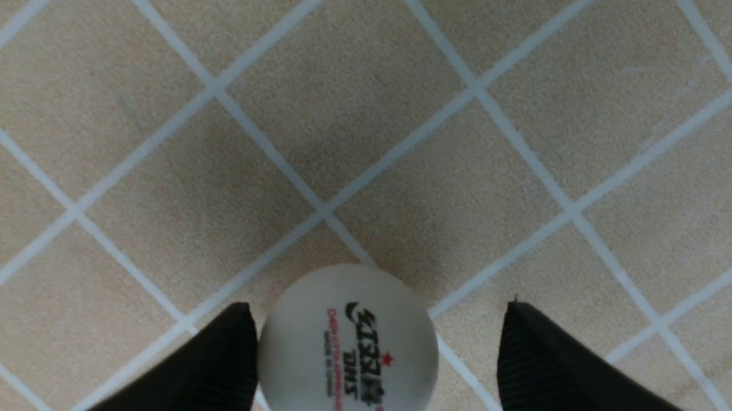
Roughly how far is point (510, 378) from point (39, 293) in the actual scene?
1. 8 centimeters
2. 6 centimeters
3. 12 centimeters
3
how far point (302, 123) from point (520, 268)
1. 4 centimeters
2. 7 centimeters
3. 3 centimeters
4. 10 centimeters
2
How far away does point (217, 55) sit from the point where this was shot?
1. 6 centimeters
2. 12 centimeters
2
